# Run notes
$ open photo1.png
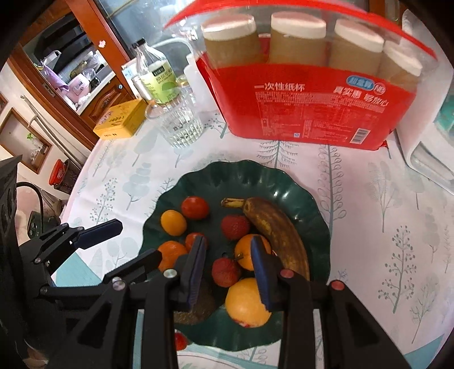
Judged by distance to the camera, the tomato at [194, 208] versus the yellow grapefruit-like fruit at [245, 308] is farther.
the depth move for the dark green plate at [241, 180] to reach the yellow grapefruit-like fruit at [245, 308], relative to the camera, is closer
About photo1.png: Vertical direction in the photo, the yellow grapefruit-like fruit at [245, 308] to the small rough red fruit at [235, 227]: up.
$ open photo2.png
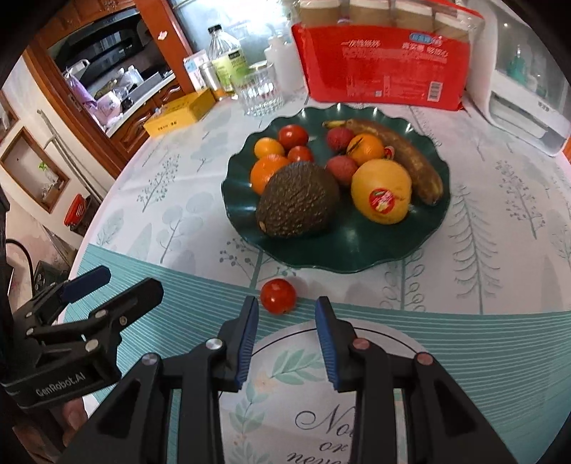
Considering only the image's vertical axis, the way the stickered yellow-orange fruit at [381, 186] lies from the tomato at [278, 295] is up.
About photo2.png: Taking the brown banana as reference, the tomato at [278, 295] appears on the left side in the photo.
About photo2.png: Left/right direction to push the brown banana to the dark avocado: left.
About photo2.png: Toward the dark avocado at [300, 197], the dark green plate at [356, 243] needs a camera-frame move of 4.9 centimetres to the left, 3.3 centimetres up and 2.8 centimetres back.
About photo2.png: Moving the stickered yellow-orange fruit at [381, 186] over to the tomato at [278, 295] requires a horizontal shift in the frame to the left.
